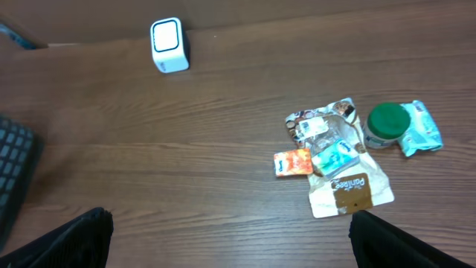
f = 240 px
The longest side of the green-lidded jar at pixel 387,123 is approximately 9 centimeters.
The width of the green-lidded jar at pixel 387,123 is 6 centimeters.
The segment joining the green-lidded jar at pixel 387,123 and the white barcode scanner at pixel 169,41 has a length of 55 centimeters.
